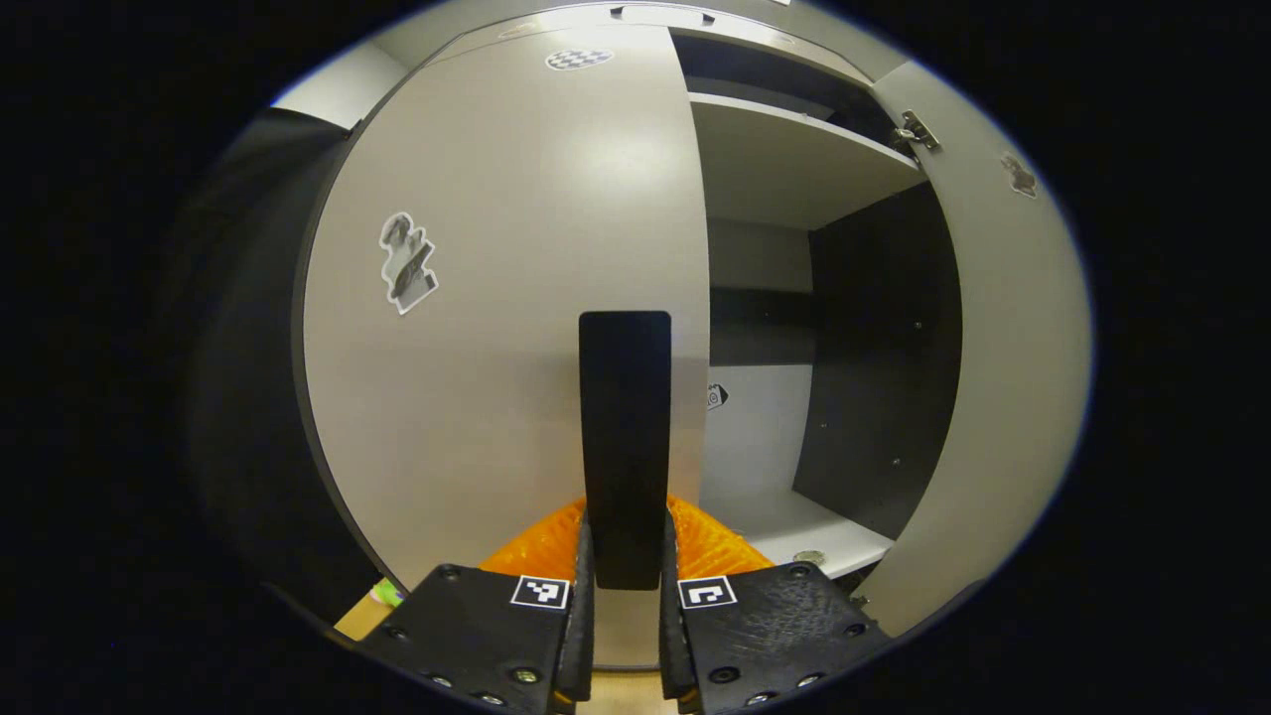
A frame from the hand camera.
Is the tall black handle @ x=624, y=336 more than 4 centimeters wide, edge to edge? no
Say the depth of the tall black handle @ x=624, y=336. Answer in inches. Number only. 3.9
